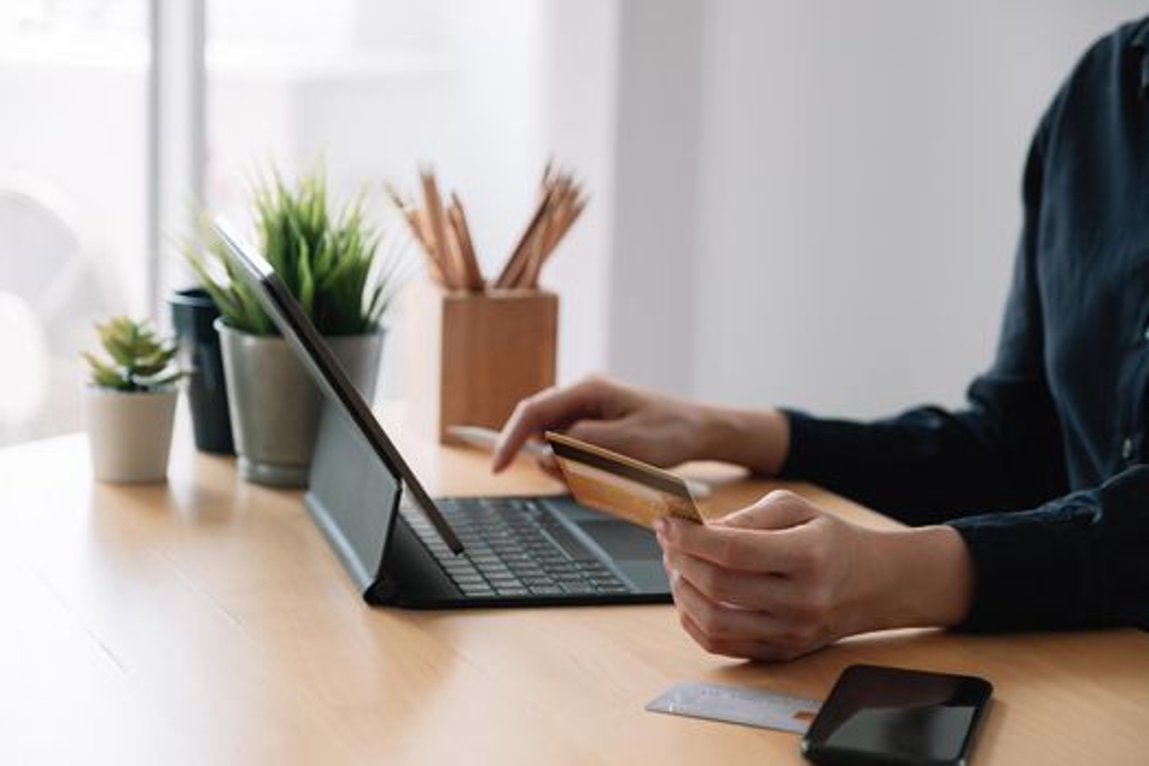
I want to know how far the laptop keyboard is from the camera. 1.51 meters
how far away is the wooden pencil holder from the camera in this shot 1.81 meters
Any idea how far the gold credit card at <622, 484> is from the credit card on desk at <736, 705>? 0.12 meters
depth from camera for the gold credit card at <622, 484> 1.29 meters
Using depth, how far is the laptop keyboard at <513, 550> from the wooden pencil holder at <476, 355>? 0.33 meters
How far back from the lens is the credit card on desk at <736, 705>? 1.28 meters
Estimate depth: the point at <804, 462>. 1.74 meters
Depth of the point at <1055, 602> from the viewer? 1.40 meters
